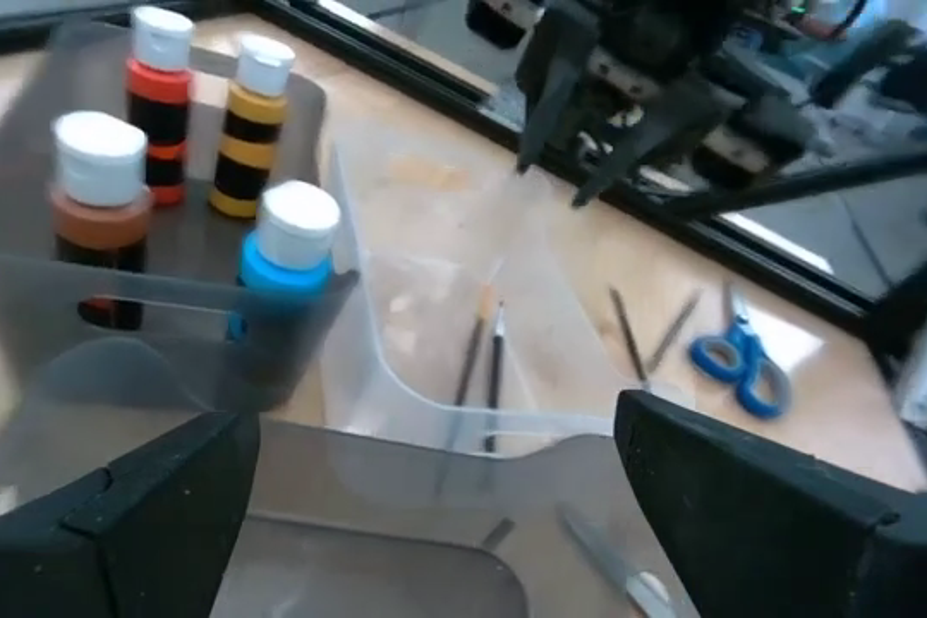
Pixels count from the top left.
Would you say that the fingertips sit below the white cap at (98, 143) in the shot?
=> yes
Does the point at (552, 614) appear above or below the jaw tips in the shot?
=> below
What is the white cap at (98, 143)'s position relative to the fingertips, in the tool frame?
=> 114 millimeters left, 46 millimeters up, 112 millimeters forward
